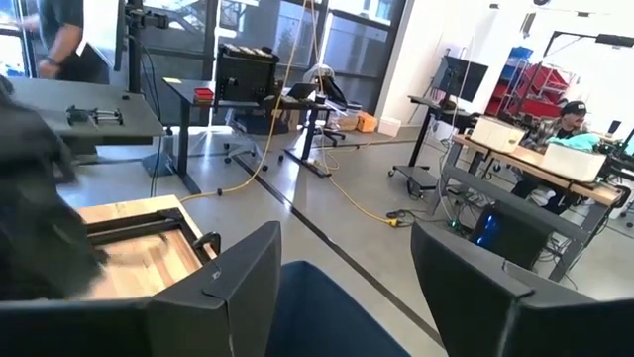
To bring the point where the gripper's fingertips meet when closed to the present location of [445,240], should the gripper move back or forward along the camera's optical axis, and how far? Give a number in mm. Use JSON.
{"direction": "back", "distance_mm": 22}

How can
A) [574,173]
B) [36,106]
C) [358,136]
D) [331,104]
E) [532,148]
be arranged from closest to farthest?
[36,106] < [574,173] < [532,148] < [331,104] < [358,136]

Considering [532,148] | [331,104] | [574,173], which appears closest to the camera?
[574,173]

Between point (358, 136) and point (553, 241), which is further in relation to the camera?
point (358, 136)

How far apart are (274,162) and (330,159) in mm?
809

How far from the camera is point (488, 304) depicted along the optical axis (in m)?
0.07

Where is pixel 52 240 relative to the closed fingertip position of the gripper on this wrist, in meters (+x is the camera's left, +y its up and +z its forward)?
(0.285, -0.044, 0.214)

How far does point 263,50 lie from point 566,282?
309.3cm

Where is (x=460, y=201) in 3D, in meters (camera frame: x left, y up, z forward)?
(-1.435, -0.241, 3.371)

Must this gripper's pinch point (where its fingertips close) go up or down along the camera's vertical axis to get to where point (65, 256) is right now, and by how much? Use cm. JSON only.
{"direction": "down", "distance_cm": 6.2}

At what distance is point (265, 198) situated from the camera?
287.1 centimetres

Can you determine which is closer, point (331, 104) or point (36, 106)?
point (36, 106)

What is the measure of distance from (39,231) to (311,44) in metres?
4.65

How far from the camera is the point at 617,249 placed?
134.77 inches

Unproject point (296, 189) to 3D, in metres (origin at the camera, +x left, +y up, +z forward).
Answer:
(0.259, -0.108, 3.149)

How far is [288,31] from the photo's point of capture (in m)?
4.27

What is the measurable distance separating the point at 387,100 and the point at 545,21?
237.5 cm

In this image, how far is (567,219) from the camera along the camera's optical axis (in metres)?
2.38

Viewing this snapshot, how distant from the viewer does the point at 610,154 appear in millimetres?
2360

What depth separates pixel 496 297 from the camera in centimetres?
6.4

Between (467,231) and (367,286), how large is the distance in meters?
1.41

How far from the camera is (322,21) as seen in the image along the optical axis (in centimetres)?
449.4

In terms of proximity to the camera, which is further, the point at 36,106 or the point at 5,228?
the point at 36,106

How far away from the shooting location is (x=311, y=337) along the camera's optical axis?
1.573ft

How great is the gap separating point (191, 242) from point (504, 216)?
8.082 feet

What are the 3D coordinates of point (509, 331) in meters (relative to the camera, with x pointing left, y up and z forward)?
(-0.035, -0.029, 0.061)

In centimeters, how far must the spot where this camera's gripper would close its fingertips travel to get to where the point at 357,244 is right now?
251.8
